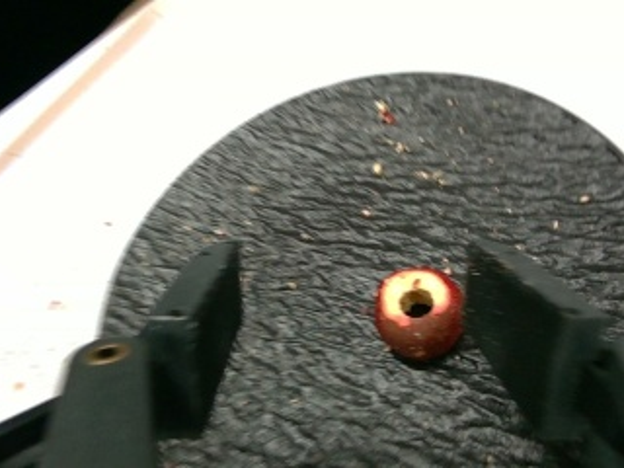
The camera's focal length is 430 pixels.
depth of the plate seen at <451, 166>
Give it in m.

0.177

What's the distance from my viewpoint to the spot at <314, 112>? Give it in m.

0.217

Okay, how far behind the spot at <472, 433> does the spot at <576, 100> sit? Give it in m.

0.072

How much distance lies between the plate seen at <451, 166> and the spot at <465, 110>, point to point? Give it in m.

0.028

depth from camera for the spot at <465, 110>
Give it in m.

0.184

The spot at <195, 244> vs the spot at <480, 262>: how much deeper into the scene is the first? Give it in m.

0.111

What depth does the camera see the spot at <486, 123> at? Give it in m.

0.177

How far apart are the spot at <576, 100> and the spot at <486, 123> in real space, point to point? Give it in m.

0.051

